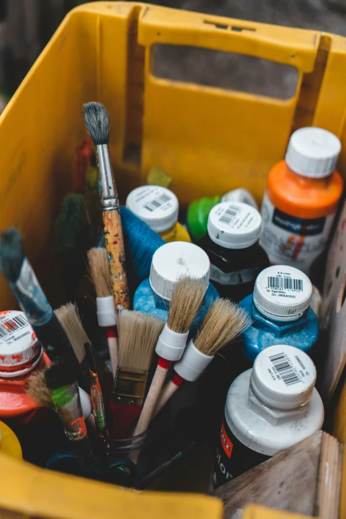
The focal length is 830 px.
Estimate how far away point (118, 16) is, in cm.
75.7
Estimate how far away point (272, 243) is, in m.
0.772
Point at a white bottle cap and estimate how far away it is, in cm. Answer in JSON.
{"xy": [283, 377], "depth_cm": 58.9}
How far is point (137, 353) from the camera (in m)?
0.644
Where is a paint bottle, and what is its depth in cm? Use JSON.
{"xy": [302, 200], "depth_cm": 73.4}
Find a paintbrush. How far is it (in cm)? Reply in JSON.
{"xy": [109, 201], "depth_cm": 66.6}
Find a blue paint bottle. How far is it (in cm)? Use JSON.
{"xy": [280, 311], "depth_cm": 63.9}
